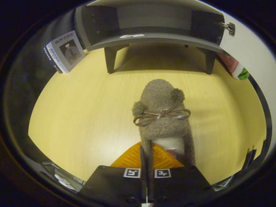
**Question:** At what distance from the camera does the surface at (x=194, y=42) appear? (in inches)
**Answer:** 2.9 inches

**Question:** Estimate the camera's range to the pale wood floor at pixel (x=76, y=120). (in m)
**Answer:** 0.110 meters

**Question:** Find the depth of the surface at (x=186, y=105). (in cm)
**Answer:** 10.4 centimeters

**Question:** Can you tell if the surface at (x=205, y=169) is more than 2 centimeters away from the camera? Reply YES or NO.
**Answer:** YES

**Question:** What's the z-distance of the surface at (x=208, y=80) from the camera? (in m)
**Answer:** 0.125 meters

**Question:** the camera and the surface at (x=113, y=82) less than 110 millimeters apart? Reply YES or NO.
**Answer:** NO

